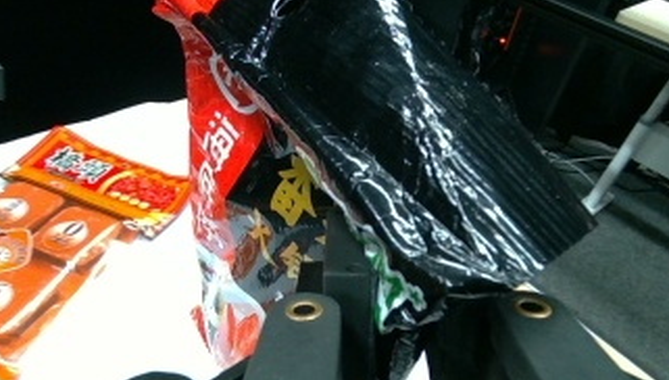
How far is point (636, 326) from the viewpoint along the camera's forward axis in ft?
4.17

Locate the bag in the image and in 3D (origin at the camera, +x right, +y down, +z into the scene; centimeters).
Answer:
(382, 143), at (0.9, -0.8, 8.0)

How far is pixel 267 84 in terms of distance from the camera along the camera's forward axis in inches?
3.59

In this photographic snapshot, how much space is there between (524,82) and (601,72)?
0.29 meters

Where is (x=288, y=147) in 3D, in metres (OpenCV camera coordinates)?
(-0.011, -0.010, 0.112)

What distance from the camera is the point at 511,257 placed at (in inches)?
2.72

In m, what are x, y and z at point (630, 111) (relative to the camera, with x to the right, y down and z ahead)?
(1.200, -0.317, 1.788)

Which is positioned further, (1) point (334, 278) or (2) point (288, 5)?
(2) point (288, 5)

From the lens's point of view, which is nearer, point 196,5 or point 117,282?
point 196,5

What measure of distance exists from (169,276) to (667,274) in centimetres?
164.0

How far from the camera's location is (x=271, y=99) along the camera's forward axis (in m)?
0.09

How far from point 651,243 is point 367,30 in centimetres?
186.4

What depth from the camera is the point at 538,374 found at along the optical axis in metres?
0.06

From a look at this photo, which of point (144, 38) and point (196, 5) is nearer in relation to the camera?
point (196, 5)

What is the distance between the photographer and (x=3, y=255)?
0.39 meters

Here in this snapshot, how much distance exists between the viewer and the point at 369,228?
0.247 feet

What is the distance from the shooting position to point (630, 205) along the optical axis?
1.71 meters

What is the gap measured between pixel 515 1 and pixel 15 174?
39.87 inches
